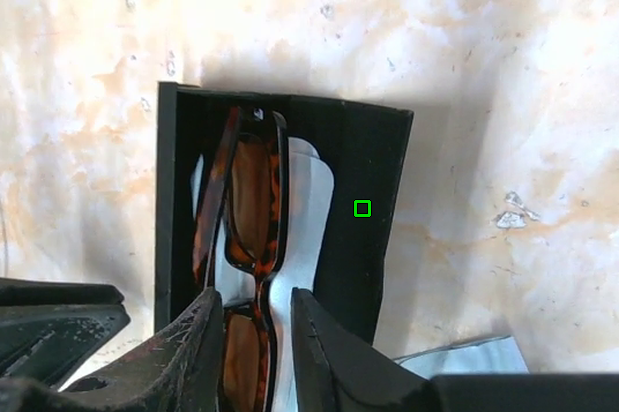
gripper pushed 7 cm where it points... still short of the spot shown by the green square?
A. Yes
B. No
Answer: B
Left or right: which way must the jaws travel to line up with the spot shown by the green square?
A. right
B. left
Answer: A
